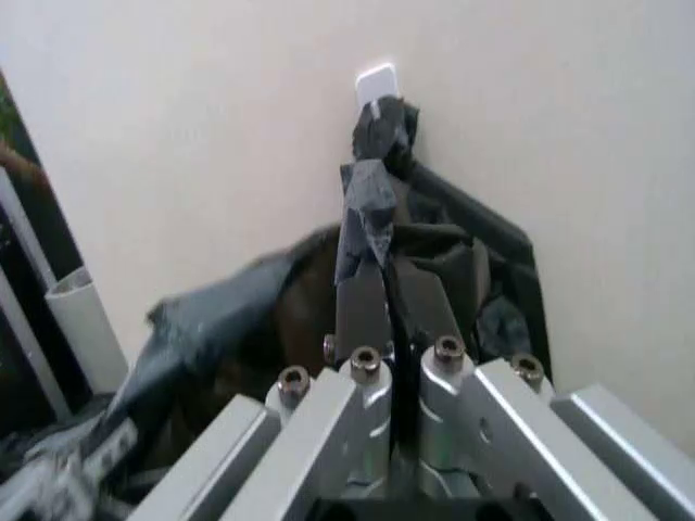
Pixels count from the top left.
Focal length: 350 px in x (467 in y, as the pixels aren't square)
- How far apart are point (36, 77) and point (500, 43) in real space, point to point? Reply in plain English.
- About 25.5 inches apart.
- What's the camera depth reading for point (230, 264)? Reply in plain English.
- Around 21.2 inches.
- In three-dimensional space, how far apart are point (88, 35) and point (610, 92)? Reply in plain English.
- Looks like 24.5 inches.
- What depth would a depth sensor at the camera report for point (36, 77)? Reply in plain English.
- It's roughly 21.0 inches from the lens.
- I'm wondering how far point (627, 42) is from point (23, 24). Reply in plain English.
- Estimated: 29.5 inches.
